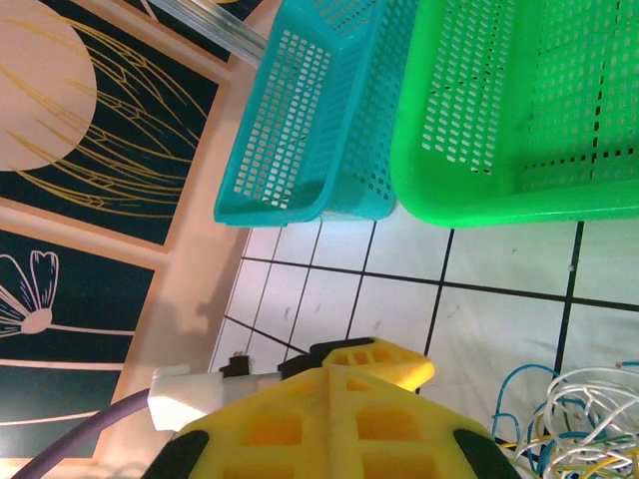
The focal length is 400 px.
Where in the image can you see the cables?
(585,414)

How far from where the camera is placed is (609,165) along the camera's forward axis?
0.25m

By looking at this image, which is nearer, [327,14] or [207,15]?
[327,14]

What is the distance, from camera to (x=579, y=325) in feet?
0.79

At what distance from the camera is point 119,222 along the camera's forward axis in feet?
2.06

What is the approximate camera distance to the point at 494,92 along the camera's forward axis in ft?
1.03

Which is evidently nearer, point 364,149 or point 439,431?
point 439,431

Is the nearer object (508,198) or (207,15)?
(508,198)

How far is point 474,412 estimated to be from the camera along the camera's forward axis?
0.910ft

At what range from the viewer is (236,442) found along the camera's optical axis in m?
0.06

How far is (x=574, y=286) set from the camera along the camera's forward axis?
251 millimetres

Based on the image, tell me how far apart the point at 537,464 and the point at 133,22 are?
76.2 centimetres

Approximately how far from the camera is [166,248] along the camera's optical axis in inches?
26.33

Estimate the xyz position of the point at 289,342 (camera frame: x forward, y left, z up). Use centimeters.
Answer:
(48.3, 3.7, -12.1)

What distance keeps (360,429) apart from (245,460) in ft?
0.07

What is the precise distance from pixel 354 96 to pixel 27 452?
667 mm

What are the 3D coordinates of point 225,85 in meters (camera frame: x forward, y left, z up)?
(0.718, 0.172, 0.290)

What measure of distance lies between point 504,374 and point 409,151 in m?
0.17
